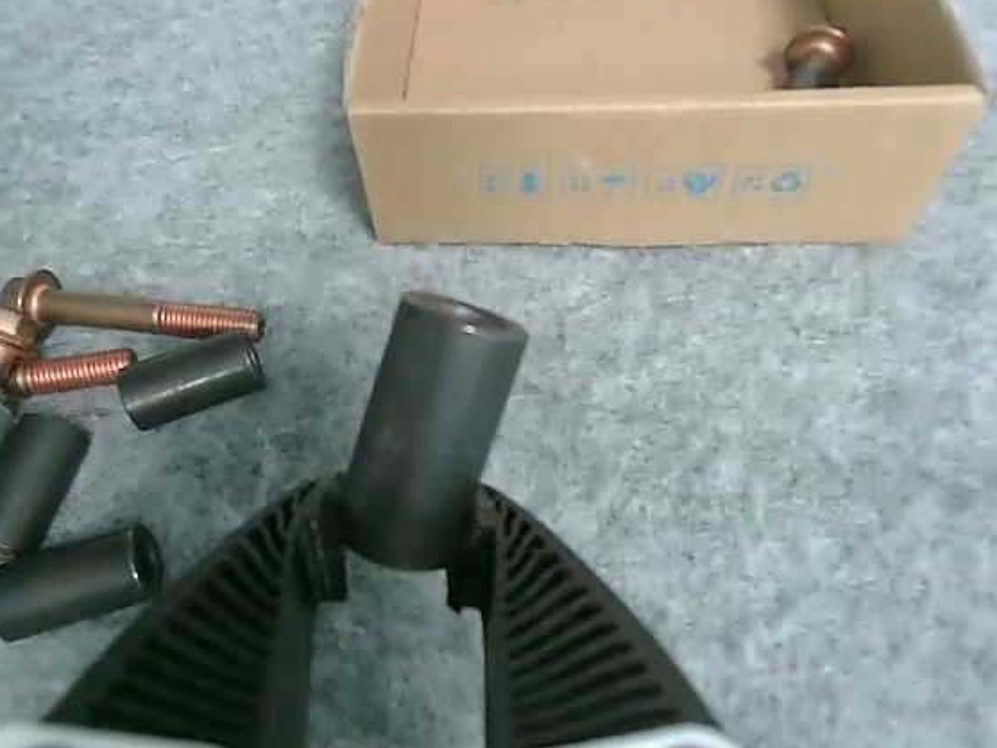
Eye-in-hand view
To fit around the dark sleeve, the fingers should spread 0.019m.
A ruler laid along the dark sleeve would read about 0.038m.
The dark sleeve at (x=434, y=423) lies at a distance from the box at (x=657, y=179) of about 0.131m.
